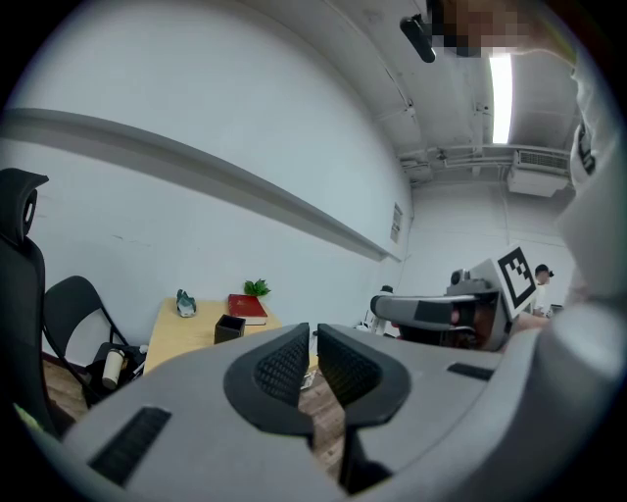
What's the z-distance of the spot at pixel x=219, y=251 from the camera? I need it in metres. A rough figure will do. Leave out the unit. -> 0.78
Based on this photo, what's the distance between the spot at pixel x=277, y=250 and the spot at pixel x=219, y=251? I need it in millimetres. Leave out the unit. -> 388
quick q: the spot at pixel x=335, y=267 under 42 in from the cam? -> Nope
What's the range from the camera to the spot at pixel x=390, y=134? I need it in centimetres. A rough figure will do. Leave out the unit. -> 175
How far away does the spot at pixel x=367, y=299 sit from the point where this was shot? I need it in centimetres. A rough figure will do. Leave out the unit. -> 209
